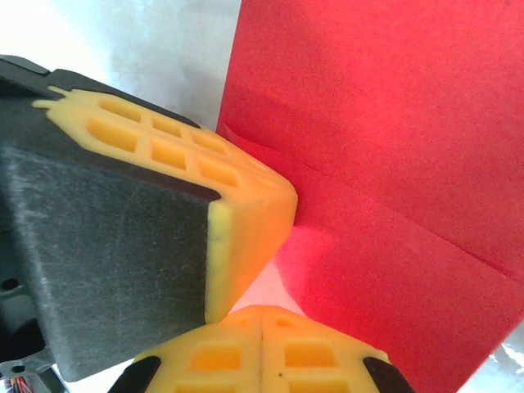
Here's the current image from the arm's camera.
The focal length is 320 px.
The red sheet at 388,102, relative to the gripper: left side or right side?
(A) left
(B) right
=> B
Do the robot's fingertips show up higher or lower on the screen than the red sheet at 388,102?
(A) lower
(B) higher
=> A
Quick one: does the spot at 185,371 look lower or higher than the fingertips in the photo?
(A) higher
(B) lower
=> B
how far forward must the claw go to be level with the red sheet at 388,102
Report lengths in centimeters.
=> 0.9 centimeters.
